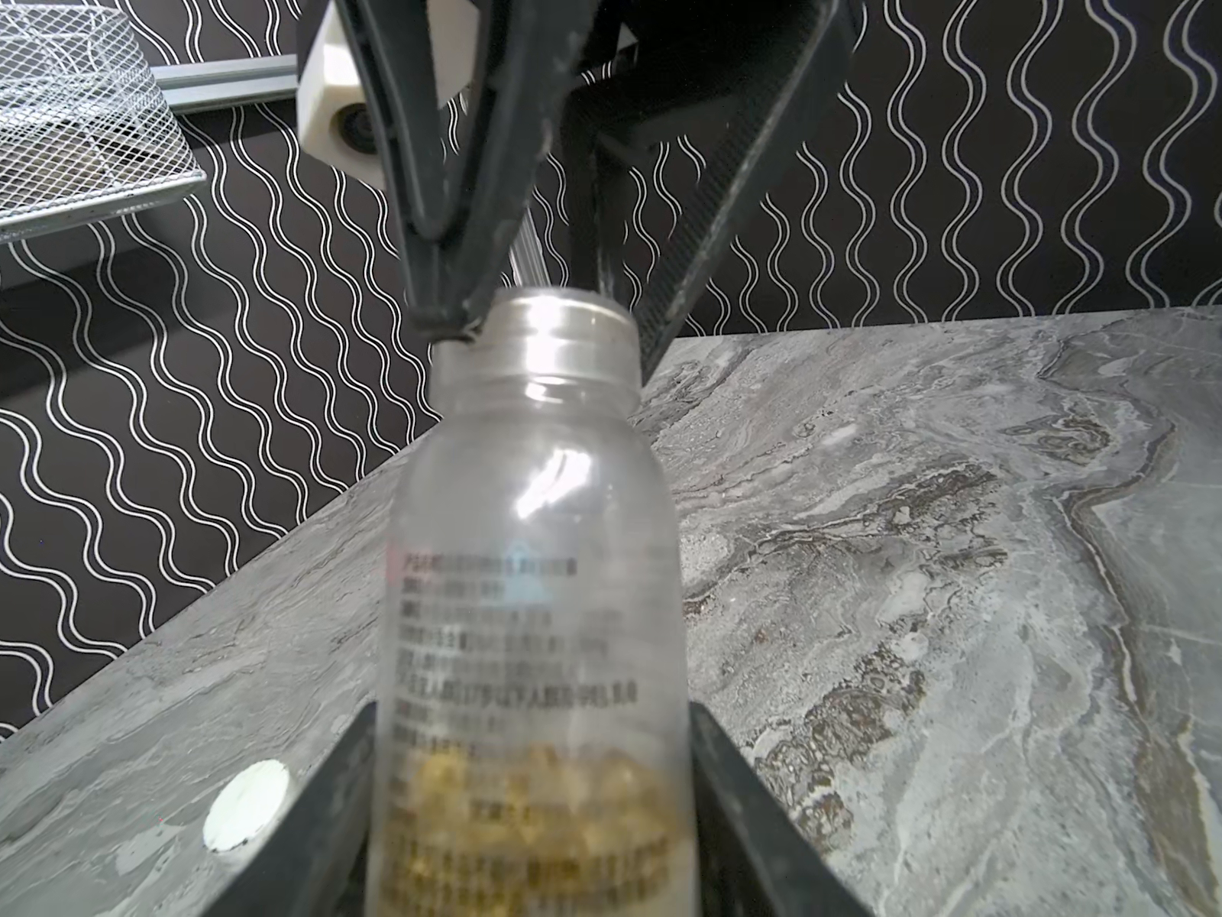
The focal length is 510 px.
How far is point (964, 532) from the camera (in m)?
0.282
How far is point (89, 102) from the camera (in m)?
0.362
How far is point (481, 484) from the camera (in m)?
0.071
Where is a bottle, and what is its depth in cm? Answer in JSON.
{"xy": [531, 797], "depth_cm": 6.2}
